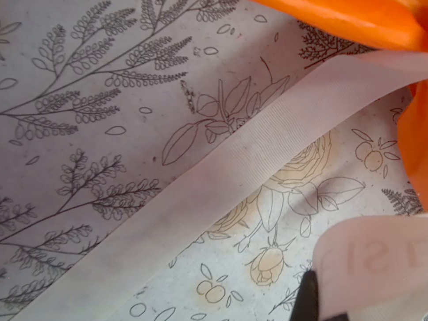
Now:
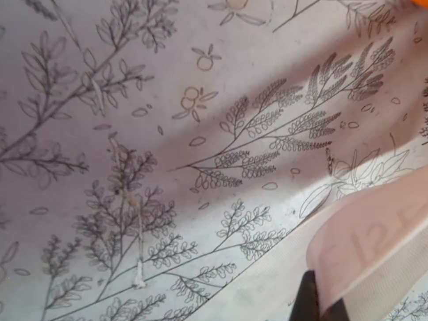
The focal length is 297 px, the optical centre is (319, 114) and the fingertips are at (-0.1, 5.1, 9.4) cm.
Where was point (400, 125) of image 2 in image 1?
[272, 47]
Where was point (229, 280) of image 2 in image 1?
[87, 245]
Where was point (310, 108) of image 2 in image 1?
[150, 34]
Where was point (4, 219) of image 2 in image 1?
out of view
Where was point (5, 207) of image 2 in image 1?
out of view
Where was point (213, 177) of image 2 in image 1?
[37, 125]
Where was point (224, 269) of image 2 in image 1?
[76, 233]
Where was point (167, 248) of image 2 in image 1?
out of view
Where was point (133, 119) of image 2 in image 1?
out of view
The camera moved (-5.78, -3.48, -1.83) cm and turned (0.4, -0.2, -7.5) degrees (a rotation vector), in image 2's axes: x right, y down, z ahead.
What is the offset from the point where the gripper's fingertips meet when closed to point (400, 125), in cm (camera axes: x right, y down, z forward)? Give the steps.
Match in image 1: (272, 47)
Lens distortion: small
With the camera's turn undone = (272, 47) rotated by (-0.4, 0.2, 7.5) degrees = (282, 44)
Shift in x = 282 - 400 = -118 px
Pixels from centre = 282 - 319 = -37 px
Depth = (focal length * move right - pixels from centre * move ahead) / shift = (297 * (-5.78) - (-37) * (-1.83)) / (-118) = (-1716.66 - 67.71) / (-118) = -1784.37 / (-118) = 15.1 cm
Right of the camera = (x - centre x) * depth / focal length = (400 - 319) * 15.1 / 297 = 4.1 cm
Down from the camera = (y - centre y) * depth / focal length = (125 - 114) * 15.1 / 297 = 0.6 cm
Offset = (right, down, depth) - fingertips = (4.1, 0.6, 15.1) - (-0.1, 5.1, 9.4) = (4.2, -4.5, 5.7) cm
If I closed now, would that point be between the fingertips? no
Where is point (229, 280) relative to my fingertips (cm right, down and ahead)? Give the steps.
Match in image 1: (87, 245)
Lens distortion: small
With the camera's turn undone = (87, 245) rotated by (-0.4, 0.2, 7.5) degrees = (73, 216)
Shift in x = 73 - 229 = -156 px
Pixels from centre = 73 - 319 = -246 px
Depth = (focal length * move right - pixels from centre * move ahead) / shift = (297 * (-5.78) - (-246) * (-1.83)) / (-156) = (-1716.66 - 450.18) / (-156) = -2166.84 / (-156) = 13.9 cm
Right of the camera: about -4.2 cm
Down from the camera: about 7.2 cm
Offset = (right, down, depth) - fingertips = (-4.2, 7.2, 13.9) - (-0.1, 5.1, 9.4) = (-4.1, 2.1, 4.5) cm
If I closed now, would that point be between the fingertips? no
